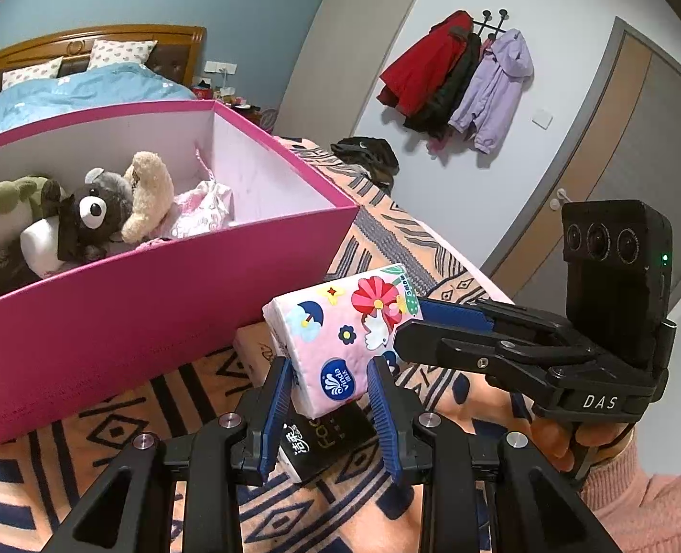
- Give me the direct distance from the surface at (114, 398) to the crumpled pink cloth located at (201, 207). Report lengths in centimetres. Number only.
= 17.9
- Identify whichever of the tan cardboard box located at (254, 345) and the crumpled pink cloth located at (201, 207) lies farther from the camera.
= crumpled pink cloth
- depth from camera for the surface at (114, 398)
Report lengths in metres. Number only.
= 0.128
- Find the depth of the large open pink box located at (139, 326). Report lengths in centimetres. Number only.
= 11.5
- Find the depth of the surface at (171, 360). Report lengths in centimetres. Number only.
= 15.3
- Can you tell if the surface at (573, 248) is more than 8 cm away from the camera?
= Yes
